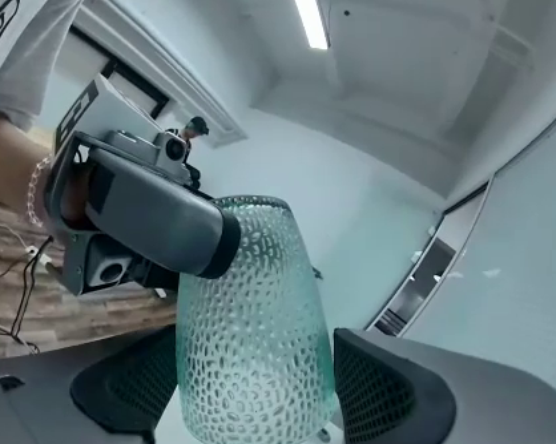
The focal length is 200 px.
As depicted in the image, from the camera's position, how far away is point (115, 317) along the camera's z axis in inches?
43.08

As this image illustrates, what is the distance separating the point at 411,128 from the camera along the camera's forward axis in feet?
7.055

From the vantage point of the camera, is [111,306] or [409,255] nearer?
[111,306]

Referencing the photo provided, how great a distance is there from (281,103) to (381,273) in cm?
273.3

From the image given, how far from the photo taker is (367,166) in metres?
2.237

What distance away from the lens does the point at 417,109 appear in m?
2.173

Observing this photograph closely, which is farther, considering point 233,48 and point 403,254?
point 233,48

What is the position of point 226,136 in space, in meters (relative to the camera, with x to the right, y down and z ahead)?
(-0.824, -1.431, 3.107)

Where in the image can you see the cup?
(254, 314)

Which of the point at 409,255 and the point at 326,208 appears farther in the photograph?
the point at 326,208

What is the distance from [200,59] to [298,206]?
2263mm

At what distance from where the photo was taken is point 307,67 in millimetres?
2533

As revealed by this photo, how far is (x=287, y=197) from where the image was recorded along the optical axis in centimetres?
250.8

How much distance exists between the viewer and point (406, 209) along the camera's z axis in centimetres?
199.7

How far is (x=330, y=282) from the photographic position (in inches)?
83.66

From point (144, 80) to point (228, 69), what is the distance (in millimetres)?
1143

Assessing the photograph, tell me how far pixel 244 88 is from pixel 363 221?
8.466ft

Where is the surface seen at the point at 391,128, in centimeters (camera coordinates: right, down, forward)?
(142.3, -116.0, 223.4)
